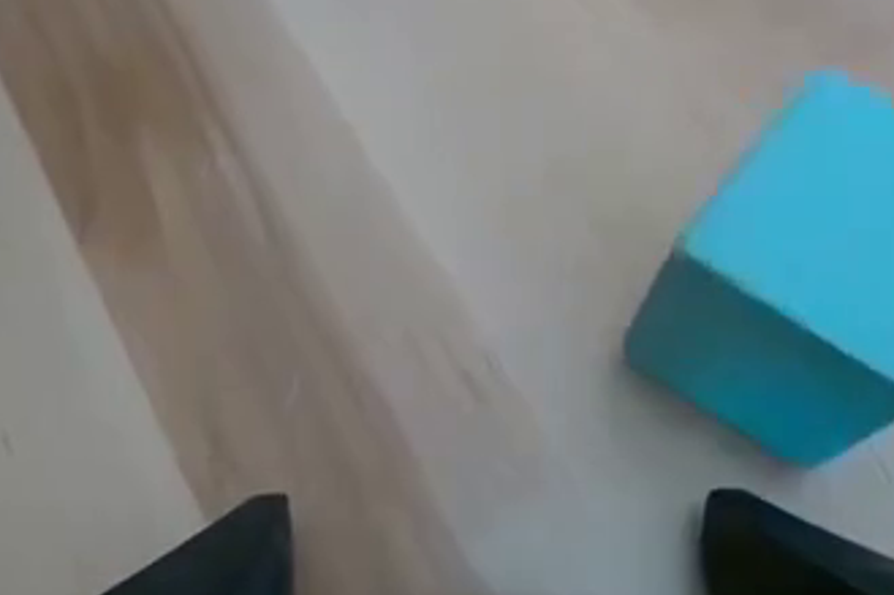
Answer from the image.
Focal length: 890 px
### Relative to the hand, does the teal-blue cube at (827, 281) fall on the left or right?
Right.

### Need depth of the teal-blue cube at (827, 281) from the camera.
Around 8.8 cm.

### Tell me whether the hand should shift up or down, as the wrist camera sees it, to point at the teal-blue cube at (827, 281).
Up.

